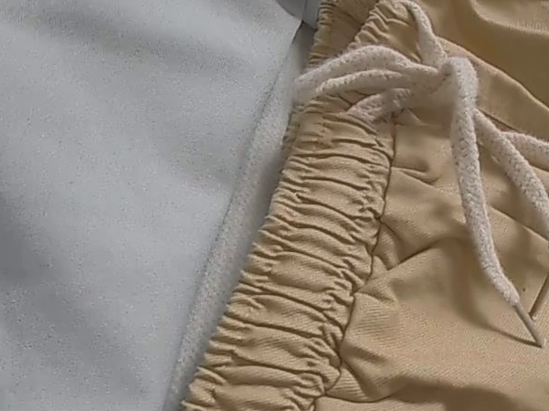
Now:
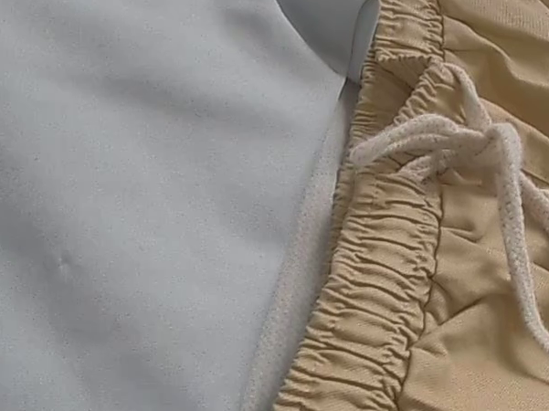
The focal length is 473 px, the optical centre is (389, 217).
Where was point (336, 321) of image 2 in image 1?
[273, 264]
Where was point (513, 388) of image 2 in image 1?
[470, 339]
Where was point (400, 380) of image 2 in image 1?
[342, 327]
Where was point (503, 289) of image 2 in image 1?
[459, 233]
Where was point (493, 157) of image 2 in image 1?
[448, 94]
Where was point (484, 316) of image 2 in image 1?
[438, 261]
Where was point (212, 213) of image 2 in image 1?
[148, 149]
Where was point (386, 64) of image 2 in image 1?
[341, 3]
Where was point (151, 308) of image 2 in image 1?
[79, 245]
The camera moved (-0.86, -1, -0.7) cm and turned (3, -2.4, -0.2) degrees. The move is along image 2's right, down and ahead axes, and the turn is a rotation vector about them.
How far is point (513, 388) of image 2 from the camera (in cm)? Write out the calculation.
In image 1: (470, 339)
Lens distortion: too large to triangulate
Depth ≈ 13.9 cm
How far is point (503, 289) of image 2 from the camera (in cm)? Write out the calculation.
In image 1: (459, 233)
Lens distortion: small
Corrected for the turn = (459, 233) rotated by (-3, 2.4, 0.2) degrees = (480, 258)
Disparity in y = 258 - 289 = -31 px
Pixels from centre = 258 - 217 = 41 px
Depth = (focal length · move down - pixels from centre · move ahead) / disparity = (473 · (-1) - 41 · (-0.7)) / (-31) = (-473 - (-28.7)) / (-31) = -444.3 / (-31) = 14.3 cm
